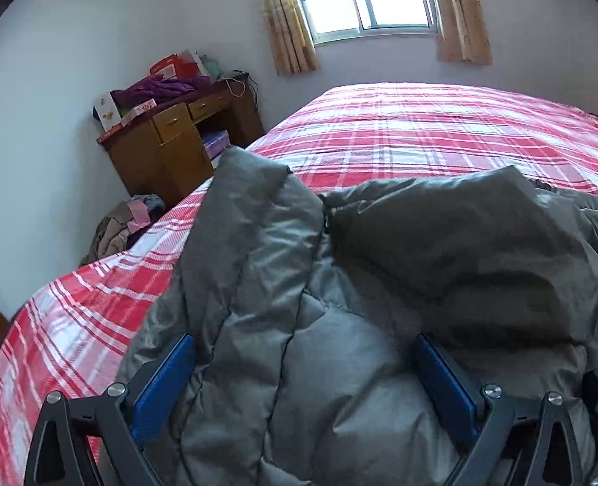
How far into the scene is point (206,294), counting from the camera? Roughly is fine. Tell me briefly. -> Depth: 12 centimeters.
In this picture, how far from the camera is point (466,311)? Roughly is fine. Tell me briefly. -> It's about 9 centimeters away.
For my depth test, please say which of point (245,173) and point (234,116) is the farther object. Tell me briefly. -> I'd go with point (234,116).
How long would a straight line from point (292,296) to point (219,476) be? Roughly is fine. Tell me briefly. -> 9 centimeters
